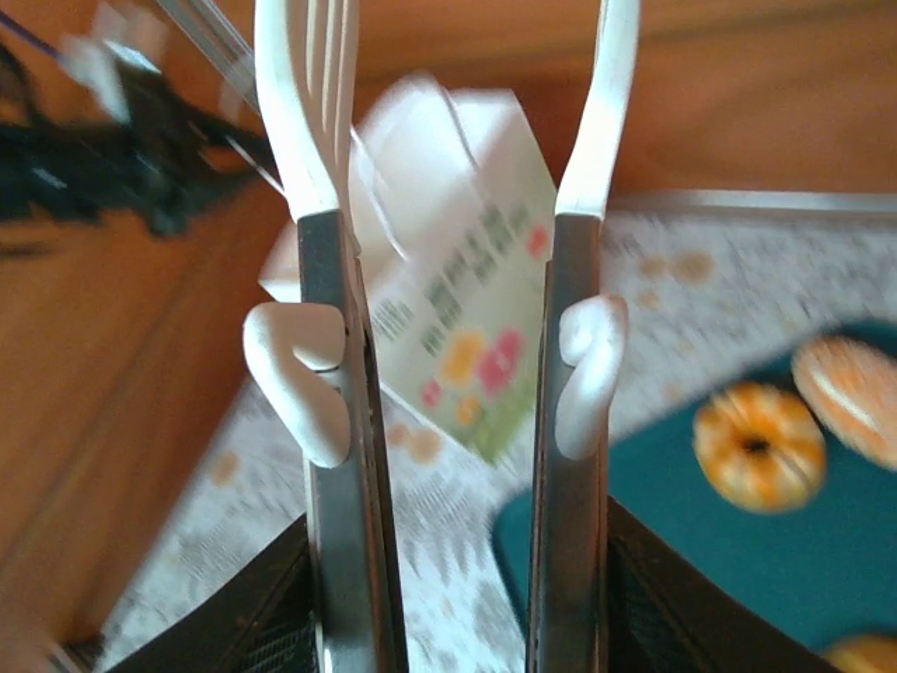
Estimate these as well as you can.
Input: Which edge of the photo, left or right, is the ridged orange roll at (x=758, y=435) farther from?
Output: Left
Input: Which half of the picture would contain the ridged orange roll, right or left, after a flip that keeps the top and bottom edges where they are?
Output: Left
